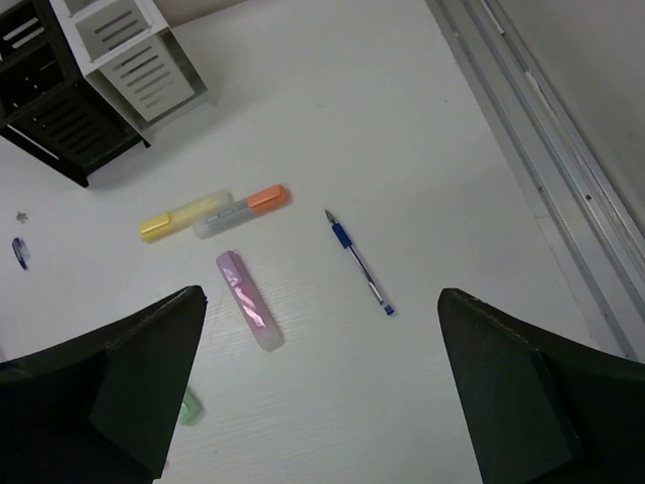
Input: hey which is further back, point (478, 283) or point (230, 150)
Output: point (230, 150)
Input: Find the distance between point (390, 92) and the camera.
Output: ~19.3 inches
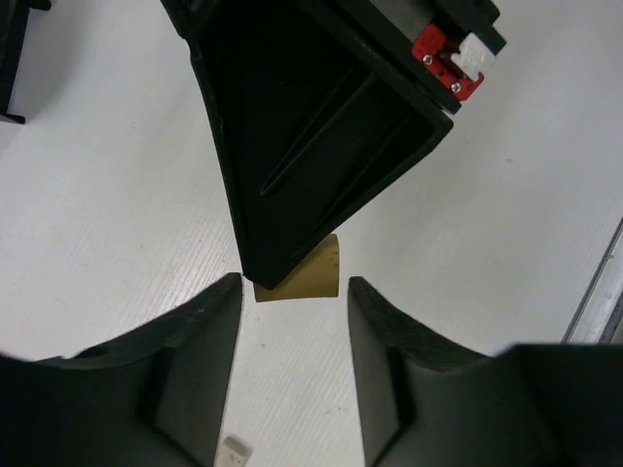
Input: hey which is further back, point (541, 20) or point (254, 190)
Output: point (541, 20)
Input: Find the distance between point (384, 378) and the camera.
Output: ~3.1 inches
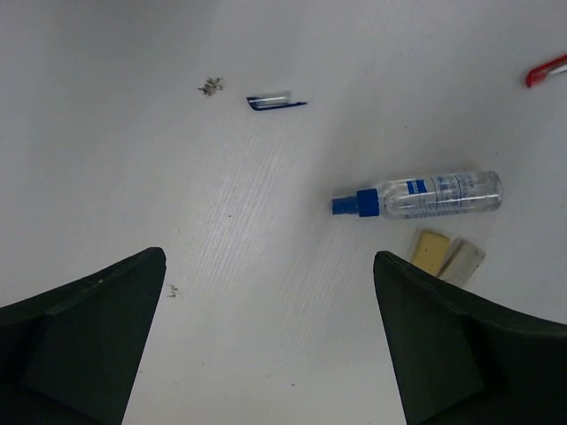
Input: Find the distance between point (151, 27) and the camera.
Output: ~11.9 inches
